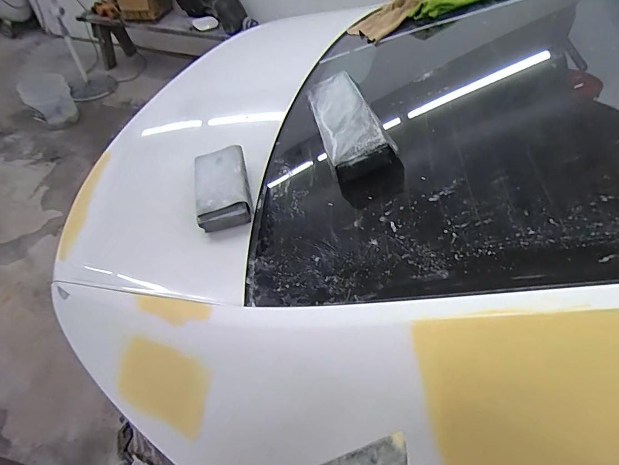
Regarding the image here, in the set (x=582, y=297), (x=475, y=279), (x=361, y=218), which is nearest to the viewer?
(x=582, y=297)

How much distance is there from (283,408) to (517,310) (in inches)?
10.86

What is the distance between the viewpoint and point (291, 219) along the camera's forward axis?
511 millimetres

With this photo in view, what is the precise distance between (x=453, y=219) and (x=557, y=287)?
116 mm

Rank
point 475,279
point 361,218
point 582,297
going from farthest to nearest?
point 361,218 → point 475,279 → point 582,297

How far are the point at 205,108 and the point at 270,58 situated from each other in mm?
402

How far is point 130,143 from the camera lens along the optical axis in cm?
75.5

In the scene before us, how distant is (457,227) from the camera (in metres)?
0.389

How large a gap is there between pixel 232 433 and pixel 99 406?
1407mm

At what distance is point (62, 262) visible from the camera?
549 millimetres

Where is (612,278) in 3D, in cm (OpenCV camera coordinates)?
(24.4, 3.7, 30.2)

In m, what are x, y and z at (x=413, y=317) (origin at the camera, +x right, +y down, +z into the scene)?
(0.098, 0.080, 0.353)

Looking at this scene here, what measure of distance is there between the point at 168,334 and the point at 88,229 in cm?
39.1

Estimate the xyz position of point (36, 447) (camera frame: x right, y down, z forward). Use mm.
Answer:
(-1051, 828, 1444)

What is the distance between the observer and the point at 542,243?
0.341 meters

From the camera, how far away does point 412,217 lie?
422mm

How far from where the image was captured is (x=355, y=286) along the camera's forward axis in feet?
1.304

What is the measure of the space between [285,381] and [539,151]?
0.382 m

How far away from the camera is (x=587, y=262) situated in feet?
1.037

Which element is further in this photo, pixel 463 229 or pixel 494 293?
pixel 463 229

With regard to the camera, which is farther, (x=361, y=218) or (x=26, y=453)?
(x=26, y=453)

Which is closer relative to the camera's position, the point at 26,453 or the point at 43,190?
the point at 26,453

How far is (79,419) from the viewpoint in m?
1.512
